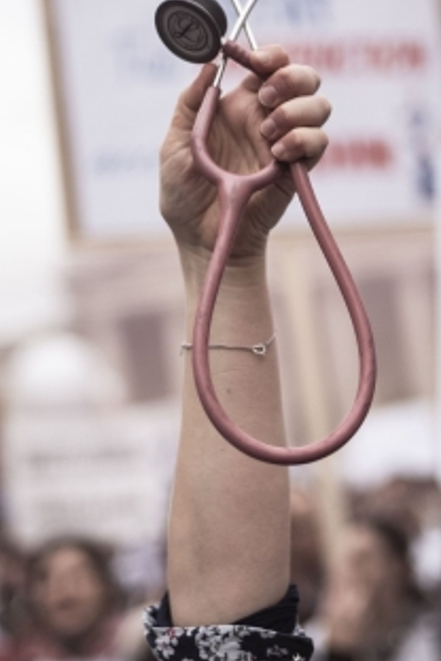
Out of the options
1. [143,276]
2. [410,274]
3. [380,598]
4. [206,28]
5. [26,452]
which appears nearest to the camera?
[206,28]

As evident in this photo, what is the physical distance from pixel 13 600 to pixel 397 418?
110 inches

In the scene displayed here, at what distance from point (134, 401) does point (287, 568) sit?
34.4 meters

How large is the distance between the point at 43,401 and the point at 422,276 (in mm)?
18101

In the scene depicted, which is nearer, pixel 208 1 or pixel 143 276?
pixel 208 1

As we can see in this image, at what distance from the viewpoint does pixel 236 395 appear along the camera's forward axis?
3.75 feet

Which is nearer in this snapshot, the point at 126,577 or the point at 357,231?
the point at 357,231

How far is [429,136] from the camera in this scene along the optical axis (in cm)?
367

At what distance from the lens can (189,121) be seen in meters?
1.16

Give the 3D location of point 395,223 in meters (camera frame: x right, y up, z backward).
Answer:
(0.50, 0.30, -3.53)

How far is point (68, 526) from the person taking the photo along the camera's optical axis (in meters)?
6.95

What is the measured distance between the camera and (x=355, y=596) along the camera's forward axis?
3182mm

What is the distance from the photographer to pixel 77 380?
44.3 feet

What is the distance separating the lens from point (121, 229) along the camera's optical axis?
336 centimetres

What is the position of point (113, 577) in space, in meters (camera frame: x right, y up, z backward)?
(-0.32, -0.74, -3.79)

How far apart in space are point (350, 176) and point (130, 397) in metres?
31.6

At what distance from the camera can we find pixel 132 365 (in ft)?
112

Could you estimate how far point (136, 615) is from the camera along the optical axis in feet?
12.7

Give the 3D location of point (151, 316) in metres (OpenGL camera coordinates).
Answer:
(-1.89, 0.38, -34.24)

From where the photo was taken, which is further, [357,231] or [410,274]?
[410,274]

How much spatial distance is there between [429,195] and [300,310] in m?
0.51

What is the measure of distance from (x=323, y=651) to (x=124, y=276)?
3202 centimetres

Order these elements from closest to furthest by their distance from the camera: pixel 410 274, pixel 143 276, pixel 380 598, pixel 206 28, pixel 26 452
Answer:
1. pixel 206 28
2. pixel 380 598
3. pixel 26 452
4. pixel 410 274
5. pixel 143 276
